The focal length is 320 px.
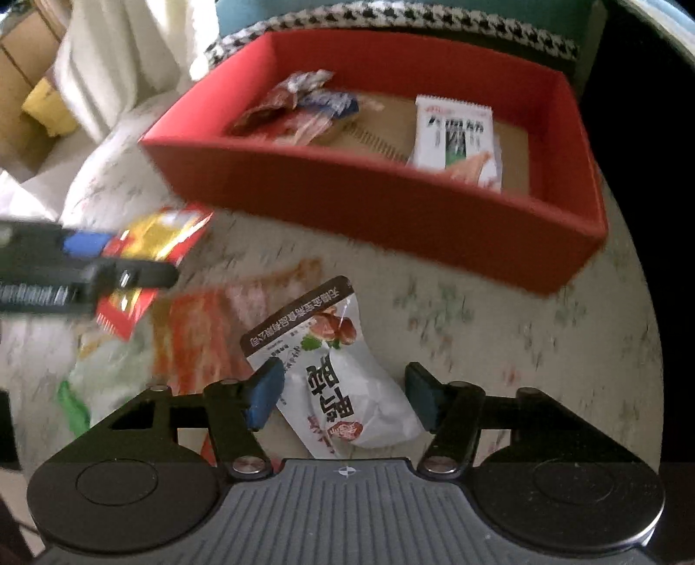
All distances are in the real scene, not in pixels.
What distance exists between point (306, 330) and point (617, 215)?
0.26m

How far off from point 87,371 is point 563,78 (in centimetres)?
43.9

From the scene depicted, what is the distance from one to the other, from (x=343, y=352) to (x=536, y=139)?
25.0cm

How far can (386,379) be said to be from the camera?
139 millimetres

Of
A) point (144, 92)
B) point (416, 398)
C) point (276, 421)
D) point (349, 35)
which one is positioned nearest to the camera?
point (416, 398)

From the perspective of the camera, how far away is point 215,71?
0.21 meters

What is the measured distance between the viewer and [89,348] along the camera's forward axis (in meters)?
0.19

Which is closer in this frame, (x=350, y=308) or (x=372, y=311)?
(x=350, y=308)

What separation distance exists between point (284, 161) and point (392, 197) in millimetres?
58

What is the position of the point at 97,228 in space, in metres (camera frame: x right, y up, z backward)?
(-0.248, 0.065, -0.246)

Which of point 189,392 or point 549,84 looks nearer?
point 189,392

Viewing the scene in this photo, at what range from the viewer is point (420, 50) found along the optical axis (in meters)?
0.22

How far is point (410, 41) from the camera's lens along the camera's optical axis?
8.40 inches

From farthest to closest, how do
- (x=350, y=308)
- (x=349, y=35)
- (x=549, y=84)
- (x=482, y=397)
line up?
(x=349, y=35)
(x=549, y=84)
(x=350, y=308)
(x=482, y=397)

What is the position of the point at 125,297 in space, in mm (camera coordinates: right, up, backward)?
(-120, -2, -147)

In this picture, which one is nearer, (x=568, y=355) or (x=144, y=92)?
(x=568, y=355)

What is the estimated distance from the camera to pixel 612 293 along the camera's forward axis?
0.551 feet

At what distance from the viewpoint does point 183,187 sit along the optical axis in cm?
21.3

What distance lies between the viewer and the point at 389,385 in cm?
13.9

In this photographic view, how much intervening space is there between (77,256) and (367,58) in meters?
0.28

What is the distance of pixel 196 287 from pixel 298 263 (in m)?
0.07

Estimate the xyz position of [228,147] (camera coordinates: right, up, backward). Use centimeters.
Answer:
(-6.5, 8.0, -15.7)

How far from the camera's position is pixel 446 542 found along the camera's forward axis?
3.7 cm
